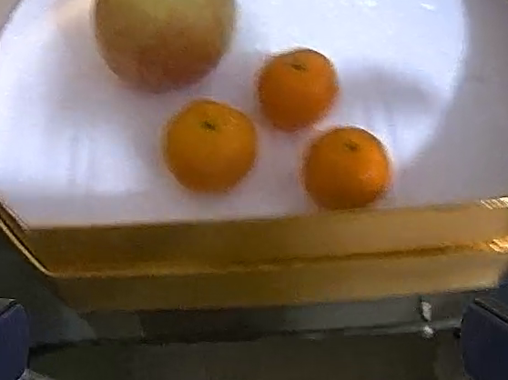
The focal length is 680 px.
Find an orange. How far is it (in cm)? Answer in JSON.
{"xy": [208, 145], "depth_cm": 31.8}
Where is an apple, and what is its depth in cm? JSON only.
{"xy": [163, 10], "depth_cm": 33.2}
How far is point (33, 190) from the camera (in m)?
0.345
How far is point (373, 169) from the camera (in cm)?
31.2
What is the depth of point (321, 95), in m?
0.345
